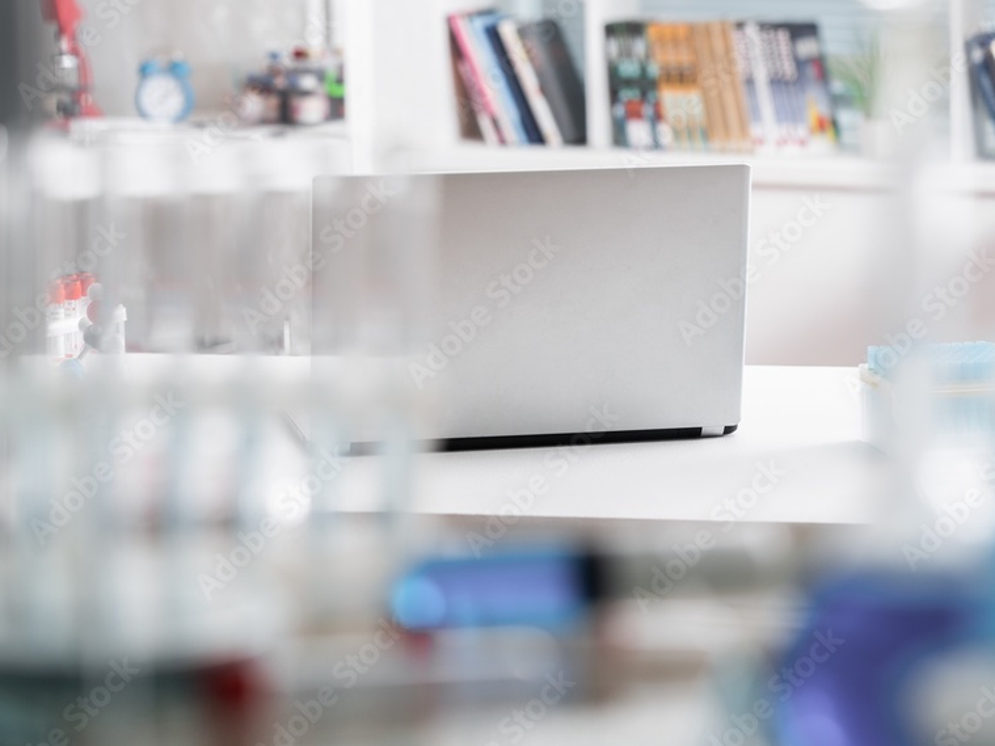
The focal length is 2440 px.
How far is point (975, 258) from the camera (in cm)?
300.4
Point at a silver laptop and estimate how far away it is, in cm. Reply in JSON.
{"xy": [572, 302], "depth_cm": 204.6}
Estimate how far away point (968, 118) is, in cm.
298.5
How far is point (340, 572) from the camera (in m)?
1.598
